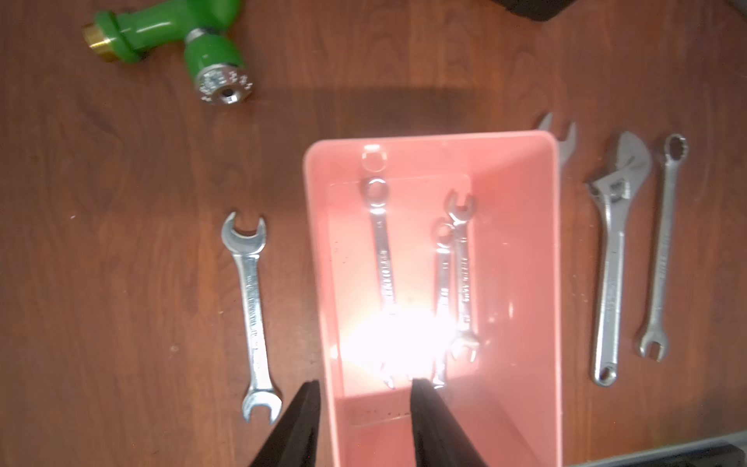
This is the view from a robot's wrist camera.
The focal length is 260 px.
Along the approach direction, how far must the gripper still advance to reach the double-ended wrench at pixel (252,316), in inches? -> Something like 4.3 in.
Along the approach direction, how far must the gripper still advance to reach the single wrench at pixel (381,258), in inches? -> Something like 5.5 in.
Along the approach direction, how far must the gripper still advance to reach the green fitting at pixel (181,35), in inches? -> Something like 6.3 in.
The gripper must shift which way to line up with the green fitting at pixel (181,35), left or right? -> Pretty sure it's left.
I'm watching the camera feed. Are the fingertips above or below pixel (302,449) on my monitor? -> The fingertips appear above pixel (302,449) in the photo.
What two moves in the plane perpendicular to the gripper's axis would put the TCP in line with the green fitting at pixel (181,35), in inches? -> In the end effector's frame, pointing the fingers straight at the green fitting at pixel (181,35) calls for a shift of 5.2 in to the left and 4.8 in up.
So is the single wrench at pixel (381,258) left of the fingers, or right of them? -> It's right for the single wrench at pixel (381,258).
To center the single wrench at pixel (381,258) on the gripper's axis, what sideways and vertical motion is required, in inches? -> The in-plane displacement from the gripper axis to the single wrench at pixel (381,258) amounts to 0.4 in to the right and 1.4 in down.
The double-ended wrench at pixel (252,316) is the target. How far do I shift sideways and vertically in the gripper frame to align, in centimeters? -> Shift 10.0 cm to the left and 7.0 cm down.
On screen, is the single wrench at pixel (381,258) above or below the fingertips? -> In the picture, the single wrench at pixel (381,258) is above the fingertips.
